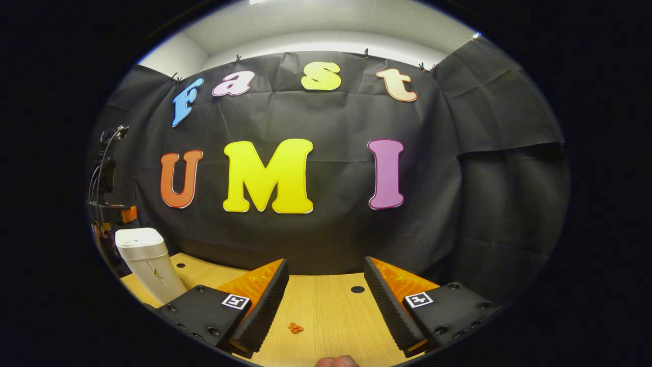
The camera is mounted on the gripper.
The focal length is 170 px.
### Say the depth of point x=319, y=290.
517 millimetres.

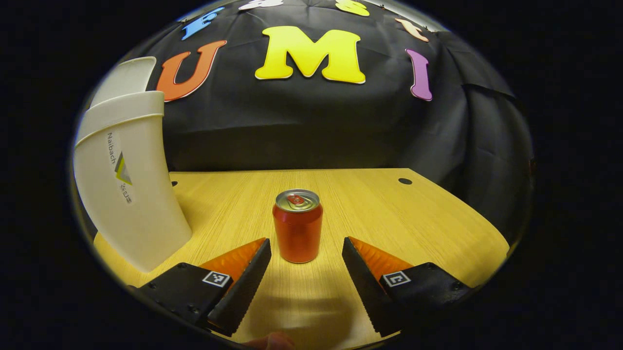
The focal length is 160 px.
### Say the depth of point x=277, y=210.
169 millimetres.

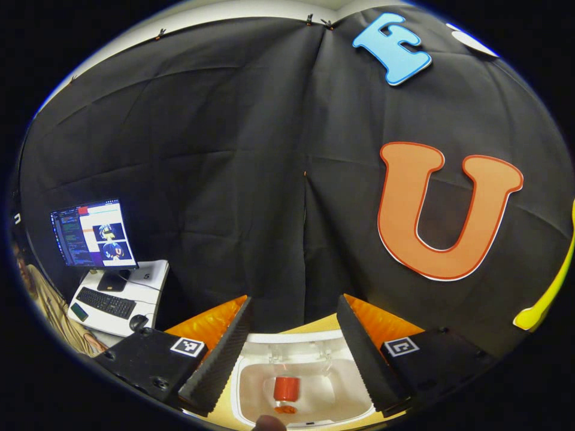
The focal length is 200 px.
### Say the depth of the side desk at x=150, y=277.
666 millimetres.

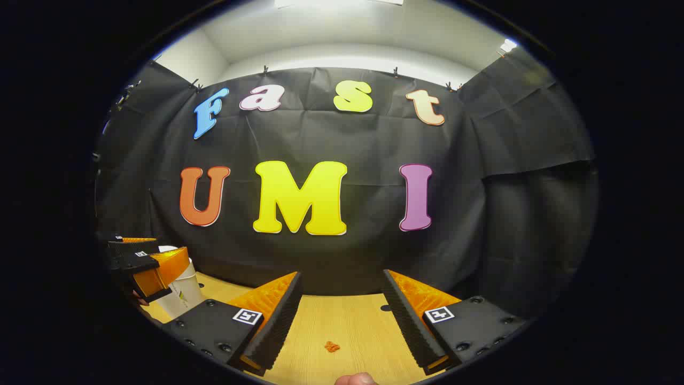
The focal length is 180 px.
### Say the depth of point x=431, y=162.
694 millimetres.

